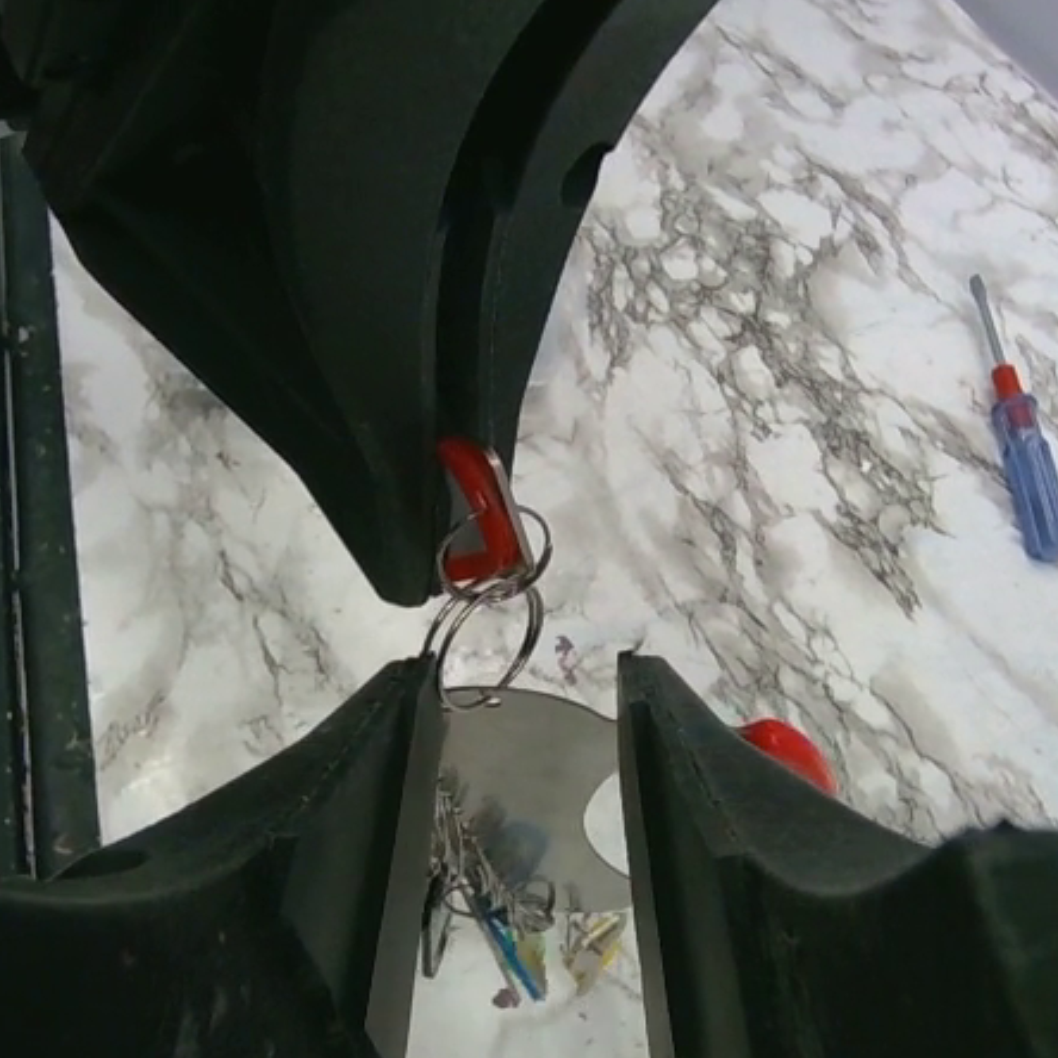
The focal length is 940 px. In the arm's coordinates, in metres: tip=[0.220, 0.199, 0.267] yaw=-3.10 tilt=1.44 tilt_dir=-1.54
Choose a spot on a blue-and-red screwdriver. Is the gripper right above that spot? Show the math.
Blue-and-red screwdriver: at (1044, 520)
Spot straight below the gripper: (493, 959)
Gap right in the image ≈ 0.273 m
Gap up in the image ≈ 0.204 m
Image right, in the arm's axes = (cos(yaw), sin(yaw)) = (cos(-3.10), sin(-3.10)) = (-0.999, -0.042)
Image up, in the arm's axes = (-sin(yaw), cos(yaw)) = (0.042, -0.999)
Move = gap right × image right + gap up × image up = 0.273 × (-0.999, -0.042) + 0.204 × (0.042, -0.999) = (-0.264, -0.215) m
New position = tip + move = (0.220, 0.199) + (-0.264, -0.215) = (-0.044, -0.016) m
Distance to move = √((-0.264)² + (-0.215)²) = 0.340 m
Lined up (within 0.02 m)? 0.340 ≥ 0.02, so no
